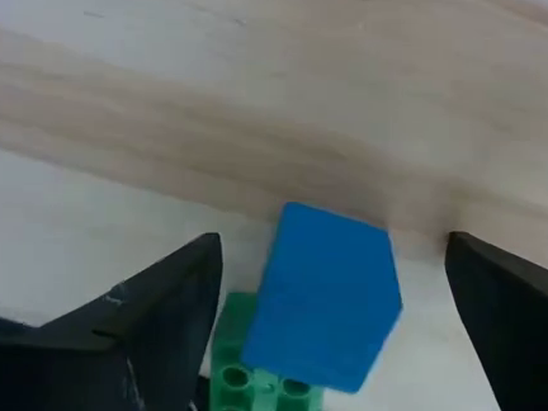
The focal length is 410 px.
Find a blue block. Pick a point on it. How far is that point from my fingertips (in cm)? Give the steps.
Where the fingertips would meet: at (345, 255), depth: about 10.9 cm
Blue block: at (327, 296), depth: about 9.5 cm
Ahead = object depth - fingertip depth = 9.5 - 10.9 = -1.4 cm
Right of the fingertips: about -0.5 cm
Down from the fingertips: about 0.7 cm
Straight-line distance = sqrt(ahead^2 + right^2 + down^2) = sqrt((-1.4)^2 + (-0.5)^2 + 0.7^2) = 1.6 cm
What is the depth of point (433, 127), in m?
0.106
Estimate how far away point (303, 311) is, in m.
0.095
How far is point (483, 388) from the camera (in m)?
0.143
